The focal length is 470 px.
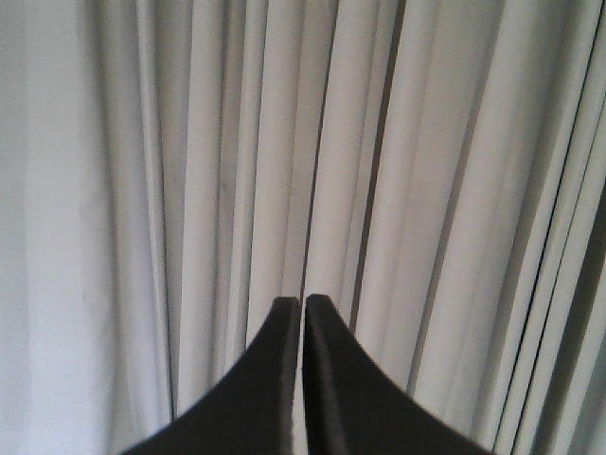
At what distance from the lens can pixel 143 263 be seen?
0.887 metres

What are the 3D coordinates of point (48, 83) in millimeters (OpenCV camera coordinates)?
(-406, -204, 752)

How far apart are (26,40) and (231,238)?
0.465m

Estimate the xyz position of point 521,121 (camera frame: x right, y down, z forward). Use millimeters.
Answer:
(350, -144, 759)

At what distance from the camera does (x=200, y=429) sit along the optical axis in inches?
2.49

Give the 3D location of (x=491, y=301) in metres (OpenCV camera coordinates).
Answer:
(0.342, 0.164, 0.855)

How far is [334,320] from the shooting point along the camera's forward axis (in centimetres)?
10.1

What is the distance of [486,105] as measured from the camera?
2.451 feet

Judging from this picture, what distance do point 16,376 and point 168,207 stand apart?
401 millimetres

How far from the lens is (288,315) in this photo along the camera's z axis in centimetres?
10.3

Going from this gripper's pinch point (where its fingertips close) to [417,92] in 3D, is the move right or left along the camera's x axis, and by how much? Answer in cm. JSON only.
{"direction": "right", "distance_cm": 18.2}

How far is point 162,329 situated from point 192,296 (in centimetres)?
9.6

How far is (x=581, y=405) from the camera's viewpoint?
83.5cm

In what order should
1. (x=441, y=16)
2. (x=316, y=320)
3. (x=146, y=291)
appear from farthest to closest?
(x=146, y=291), (x=441, y=16), (x=316, y=320)

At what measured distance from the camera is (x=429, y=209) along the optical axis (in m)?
0.833

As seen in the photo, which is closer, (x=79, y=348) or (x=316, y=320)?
(x=316, y=320)

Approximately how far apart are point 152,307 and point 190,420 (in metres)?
0.902

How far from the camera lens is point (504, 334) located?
83.0cm

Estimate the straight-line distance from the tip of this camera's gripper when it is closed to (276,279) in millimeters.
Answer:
755

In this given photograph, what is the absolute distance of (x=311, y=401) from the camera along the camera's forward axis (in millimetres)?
100

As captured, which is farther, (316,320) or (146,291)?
(146,291)

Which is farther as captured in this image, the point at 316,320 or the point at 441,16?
the point at 441,16

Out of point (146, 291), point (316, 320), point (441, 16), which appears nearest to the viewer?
point (316, 320)

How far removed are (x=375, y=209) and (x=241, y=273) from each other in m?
0.271

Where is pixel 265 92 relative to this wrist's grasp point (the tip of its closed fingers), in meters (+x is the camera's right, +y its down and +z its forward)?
(-0.062, -0.224, 0.643)

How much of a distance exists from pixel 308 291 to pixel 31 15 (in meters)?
0.642

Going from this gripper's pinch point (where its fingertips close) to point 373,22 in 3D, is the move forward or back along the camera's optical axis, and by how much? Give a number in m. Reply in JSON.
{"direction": "forward", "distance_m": 0.606}
